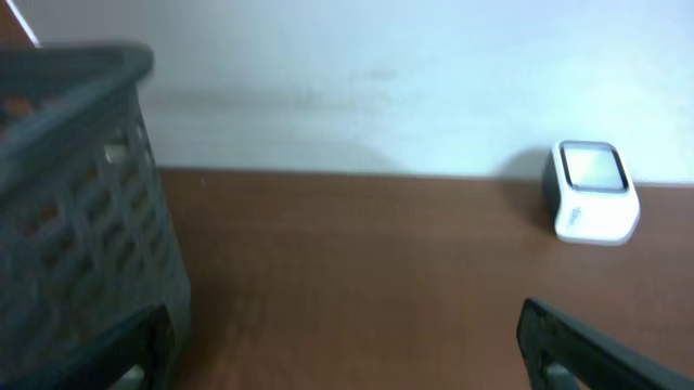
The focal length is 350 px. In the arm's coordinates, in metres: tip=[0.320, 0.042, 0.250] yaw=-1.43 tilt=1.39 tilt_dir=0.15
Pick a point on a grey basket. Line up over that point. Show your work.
Grey basket: pixel (92, 267)
Spot straight below the gripper: below the picture
Offset right in the picture ≈ -0.159 m
Offset up in the picture ≈ 0.088 m
Picture right, in the arm's axes = (cos(yaw), sin(yaw)) = (cos(-1.43), sin(-1.43)) = (0.140, -0.990)
Picture up, in the arm's axes = (-sin(yaw), cos(yaw)) = (0.990, 0.140)
Move = offset right × picture right + offset up × picture up = -0.159 × (0.140, -0.990) + 0.088 × (0.990, 0.140) = (0.065, 0.170) m
Target = tip + move = (0.320, 0.042) + (0.065, 0.170) = (0.385, 0.212) m
Distance to move = √(0.065² + 0.170²) = 0.182 m
Lined up already (within 0.02 m)? 0.182 ≥ 0.02, so no
